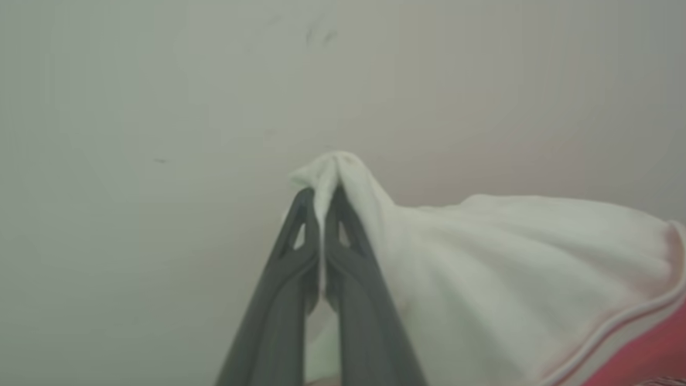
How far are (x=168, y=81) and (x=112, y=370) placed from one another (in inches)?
11.03

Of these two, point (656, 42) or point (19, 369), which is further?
point (19, 369)

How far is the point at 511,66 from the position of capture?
0.27 meters

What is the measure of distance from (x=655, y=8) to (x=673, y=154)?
4.90 inches

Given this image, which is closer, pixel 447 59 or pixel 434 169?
pixel 447 59

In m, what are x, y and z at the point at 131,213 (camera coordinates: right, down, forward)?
(-0.173, 0.016, 0.305)

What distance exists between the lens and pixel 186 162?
28.7 centimetres

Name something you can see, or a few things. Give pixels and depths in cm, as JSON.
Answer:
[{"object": "pale wall", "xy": [112, 61], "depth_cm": 24.9}]

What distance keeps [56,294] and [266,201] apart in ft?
0.65

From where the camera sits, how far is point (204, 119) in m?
0.27

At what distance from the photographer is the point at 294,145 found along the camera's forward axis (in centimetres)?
28.5

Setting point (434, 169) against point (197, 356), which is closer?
point (434, 169)

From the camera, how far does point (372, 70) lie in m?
0.26

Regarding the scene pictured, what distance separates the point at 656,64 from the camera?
0.897 feet

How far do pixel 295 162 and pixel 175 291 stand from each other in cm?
16.2

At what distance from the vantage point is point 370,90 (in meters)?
0.27

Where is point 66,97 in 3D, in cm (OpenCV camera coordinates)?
(-19.7, -6.8, 25.8)

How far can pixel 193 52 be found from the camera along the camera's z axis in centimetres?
24.9
